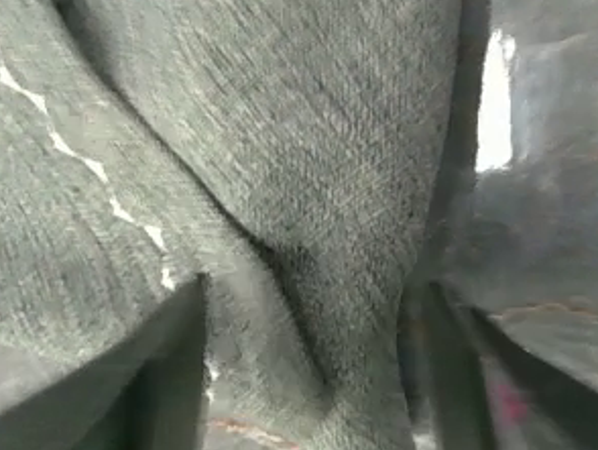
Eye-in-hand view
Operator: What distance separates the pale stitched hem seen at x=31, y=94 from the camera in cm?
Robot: About 19.4 centimetres
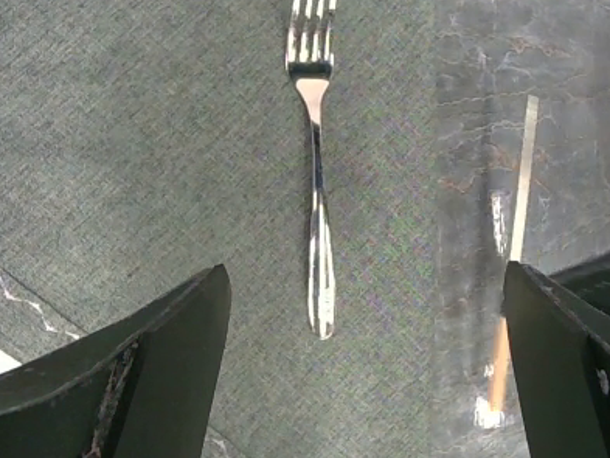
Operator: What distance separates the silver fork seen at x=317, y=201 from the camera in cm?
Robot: About 33.0 centimetres
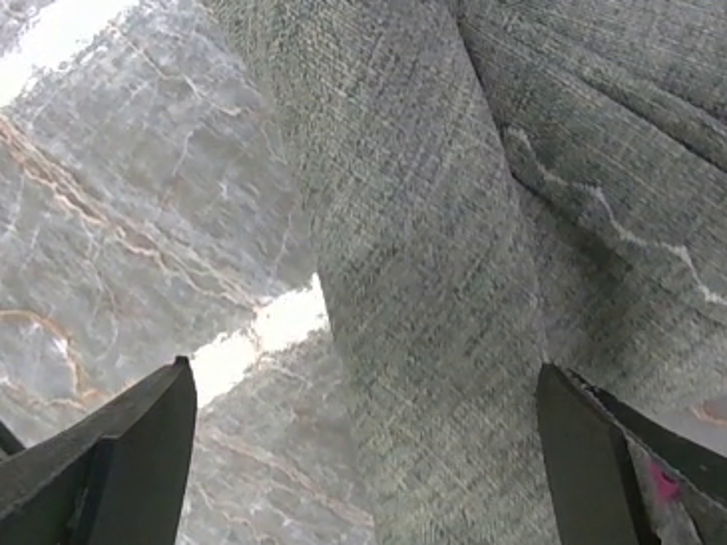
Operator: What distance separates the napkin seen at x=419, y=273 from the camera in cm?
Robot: About 16.4 centimetres
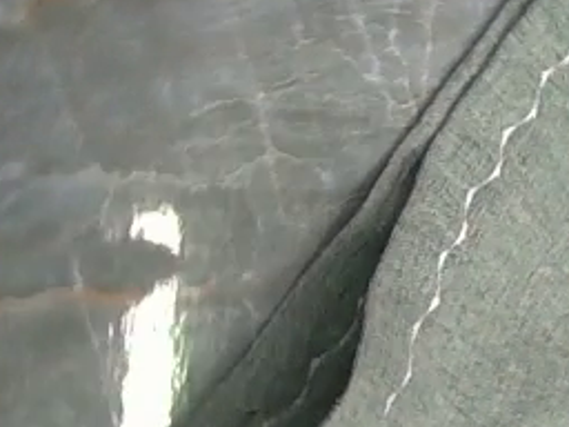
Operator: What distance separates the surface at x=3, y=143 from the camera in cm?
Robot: About 20.5 centimetres
